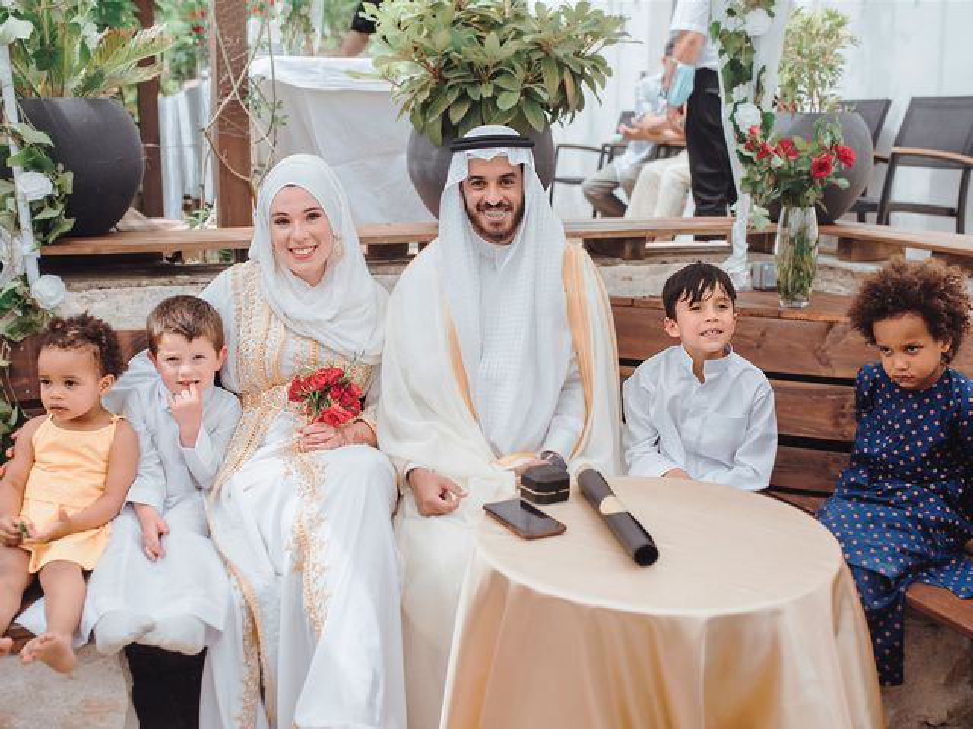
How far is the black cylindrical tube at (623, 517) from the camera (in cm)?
218.0
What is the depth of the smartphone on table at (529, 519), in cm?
227.5
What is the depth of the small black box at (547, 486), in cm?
239.8
